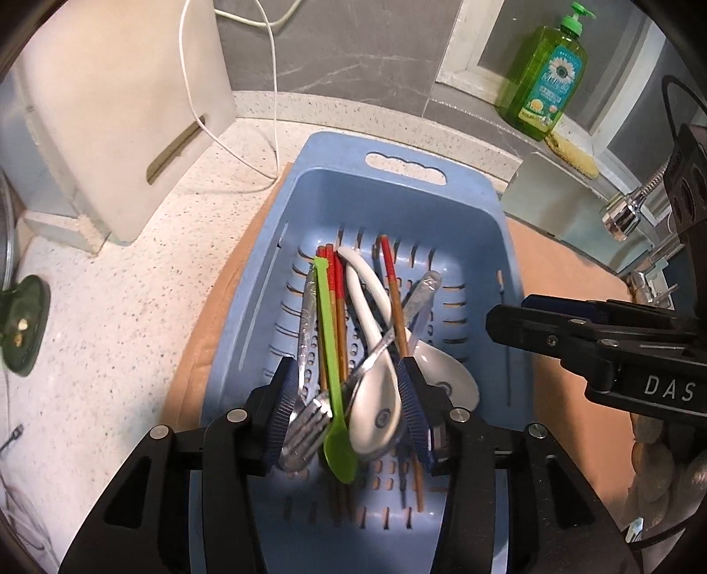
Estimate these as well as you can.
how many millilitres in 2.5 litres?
2500 ml
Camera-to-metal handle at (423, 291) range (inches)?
I'd say 8.6 in.
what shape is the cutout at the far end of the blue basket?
a long rounded slot
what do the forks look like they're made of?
shiny metal
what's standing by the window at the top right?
It's a green pump bottle with a flower on its label.
